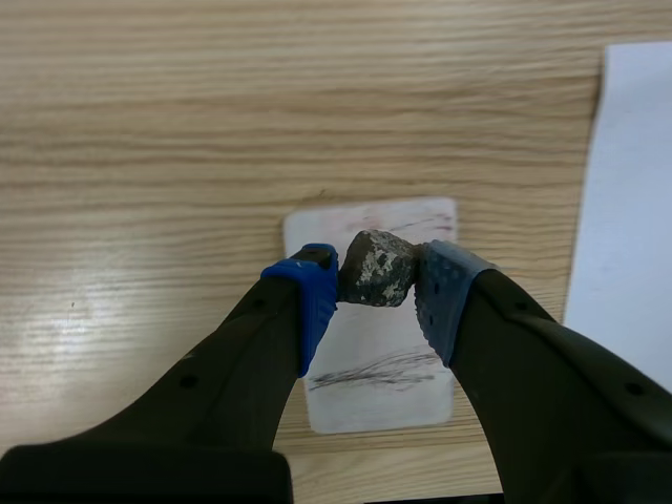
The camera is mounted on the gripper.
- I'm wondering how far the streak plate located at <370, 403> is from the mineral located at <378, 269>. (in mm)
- ~77 mm.
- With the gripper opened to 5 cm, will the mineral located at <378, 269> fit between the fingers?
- Yes.
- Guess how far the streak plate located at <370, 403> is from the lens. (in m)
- ~0.172 m.
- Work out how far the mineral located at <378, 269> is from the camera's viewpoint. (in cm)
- ~12.1 cm.
